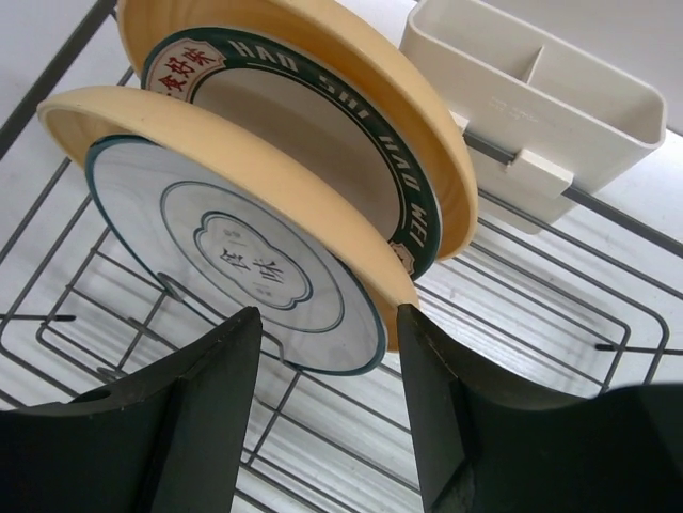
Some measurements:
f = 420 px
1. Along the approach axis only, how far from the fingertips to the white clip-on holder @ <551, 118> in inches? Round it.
4
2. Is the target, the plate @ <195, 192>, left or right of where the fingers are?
left
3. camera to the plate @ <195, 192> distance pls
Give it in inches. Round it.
8
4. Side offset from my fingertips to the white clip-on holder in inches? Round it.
right 4
